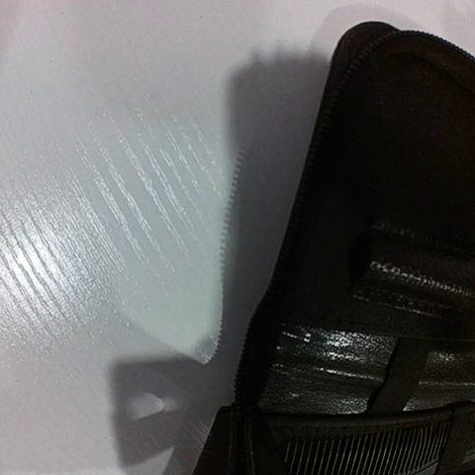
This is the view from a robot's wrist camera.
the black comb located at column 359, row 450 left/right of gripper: right
